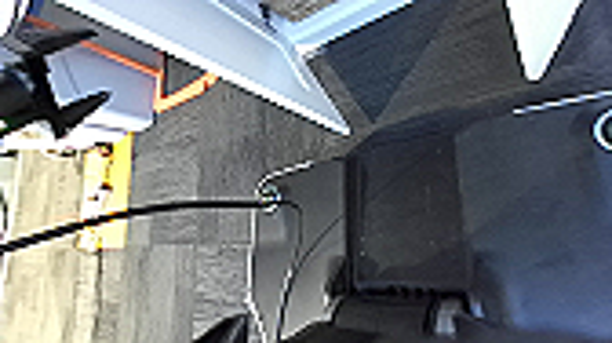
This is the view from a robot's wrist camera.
Of the two, the spot at pixel [118, 67] and the spot at pixel [71, 162], the farther is the spot at pixel [71, 162].
Of the two, the spot at pixel [373, 144] and the spot at pixel [122, 162], the farther is the spot at pixel [122, 162].
Of the two, the spot at pixel [143, 162] and the spot at pixel [147, 311], the farther is the spot at pixel [143, 162].
The spot at pixel [289, 133] lies at roughly 104 cm from the camera.
Taking depth into account, the spot at pixel [118, 67] and the spot at pixel [122, 162] are 52 cm apart.
